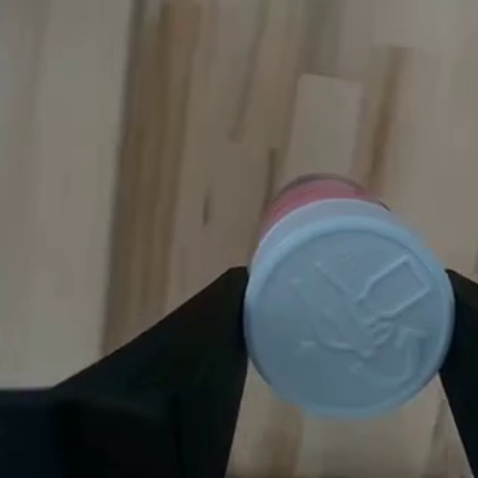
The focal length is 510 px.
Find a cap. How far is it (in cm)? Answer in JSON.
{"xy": [348, 293], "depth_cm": 8.9}
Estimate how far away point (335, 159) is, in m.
0.334
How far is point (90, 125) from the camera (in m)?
0.191
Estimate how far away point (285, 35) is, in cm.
32.2
